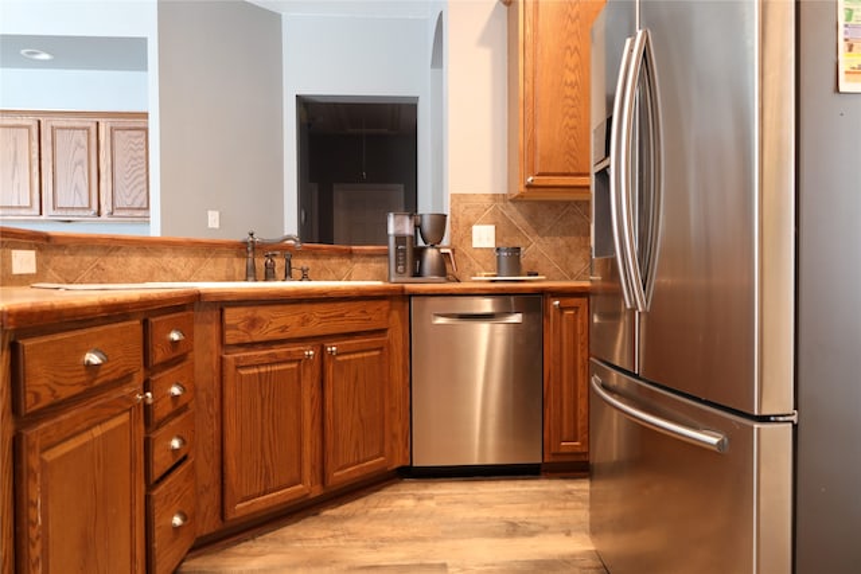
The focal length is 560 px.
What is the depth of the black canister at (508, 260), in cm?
277.0
